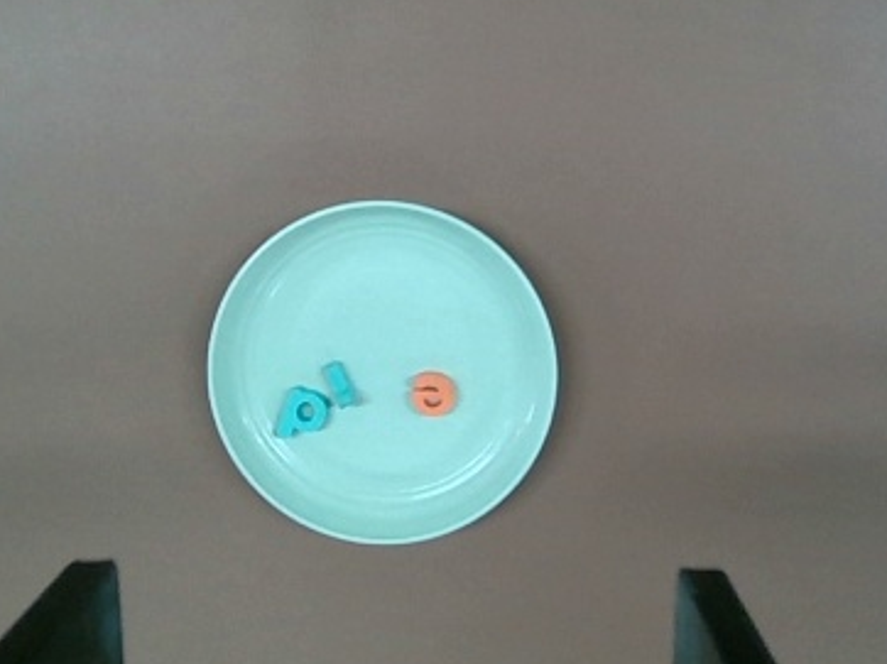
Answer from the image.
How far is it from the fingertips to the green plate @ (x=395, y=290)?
39.0 cm
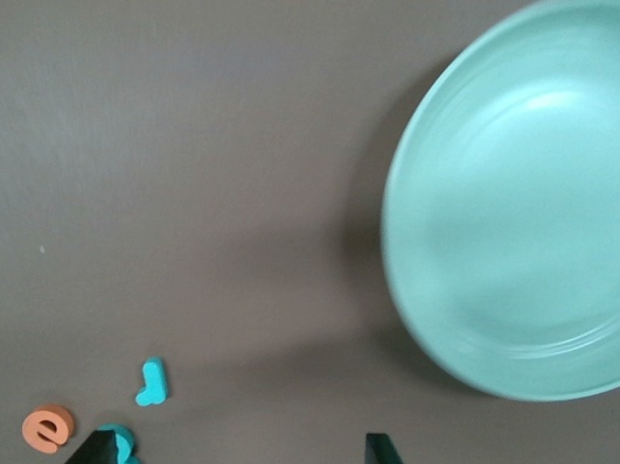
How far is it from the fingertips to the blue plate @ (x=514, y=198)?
18.8 cm
